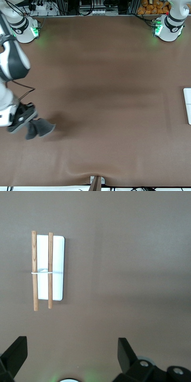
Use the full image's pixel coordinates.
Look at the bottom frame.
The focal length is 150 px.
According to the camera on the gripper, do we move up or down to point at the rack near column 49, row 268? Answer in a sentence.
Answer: In the camera picture, the jaws need to travel toward the rack near column 49, row 268 by going up.
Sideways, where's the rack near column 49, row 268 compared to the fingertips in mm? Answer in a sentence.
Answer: The TCP must translate sideways to align with the rack near column 49, row 268, by 95 mm to the left.
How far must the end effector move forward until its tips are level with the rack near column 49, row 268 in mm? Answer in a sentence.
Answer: In the pointing direction, the distance still to close between the jaws and the rack near column 49, row 268 is 328 mm.
